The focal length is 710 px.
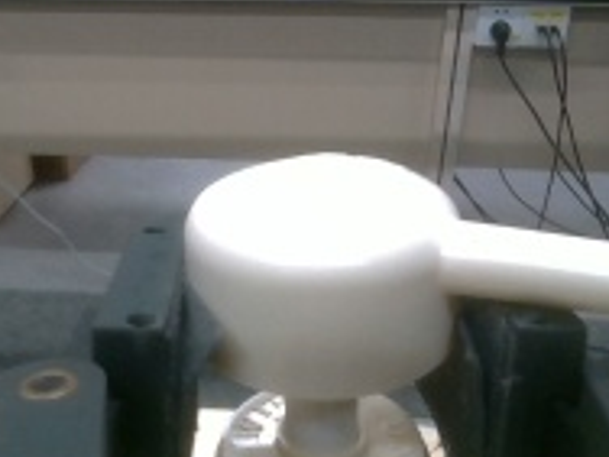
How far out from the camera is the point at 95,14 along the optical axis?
4.478 feet

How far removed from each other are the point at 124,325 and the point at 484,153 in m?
1.51

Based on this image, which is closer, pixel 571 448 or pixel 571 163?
pixel 571 448

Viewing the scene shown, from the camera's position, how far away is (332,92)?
1454mm

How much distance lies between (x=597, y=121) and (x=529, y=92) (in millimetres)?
154

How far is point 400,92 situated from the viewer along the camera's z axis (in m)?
1.45

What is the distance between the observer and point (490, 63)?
4.697 feet

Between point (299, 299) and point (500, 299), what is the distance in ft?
0.08

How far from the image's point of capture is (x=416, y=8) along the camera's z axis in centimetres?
137.6

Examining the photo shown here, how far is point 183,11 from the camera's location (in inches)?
53.40

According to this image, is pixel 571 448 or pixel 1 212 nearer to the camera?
pixel 571 448

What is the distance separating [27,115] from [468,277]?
5.099 feet

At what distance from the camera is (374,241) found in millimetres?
80

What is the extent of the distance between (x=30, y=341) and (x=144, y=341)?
5.042 feet

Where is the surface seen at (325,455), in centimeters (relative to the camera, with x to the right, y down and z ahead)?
(0.3, 3.0, 9.2)

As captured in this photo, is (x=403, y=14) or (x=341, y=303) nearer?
(x=341, y=303)

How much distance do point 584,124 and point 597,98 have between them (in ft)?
0.18

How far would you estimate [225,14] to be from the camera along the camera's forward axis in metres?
1.36

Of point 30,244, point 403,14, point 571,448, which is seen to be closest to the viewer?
point 571,448

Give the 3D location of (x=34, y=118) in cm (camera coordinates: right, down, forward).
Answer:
(-59.1, -24.0, 148.4)

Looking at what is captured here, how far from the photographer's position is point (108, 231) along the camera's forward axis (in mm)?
1895

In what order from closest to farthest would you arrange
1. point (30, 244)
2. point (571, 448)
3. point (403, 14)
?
point (571, 448)
point (403, 14)
point (30, 244)

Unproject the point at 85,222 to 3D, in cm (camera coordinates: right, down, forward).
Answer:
(-61.9, -1.8, 193.9)
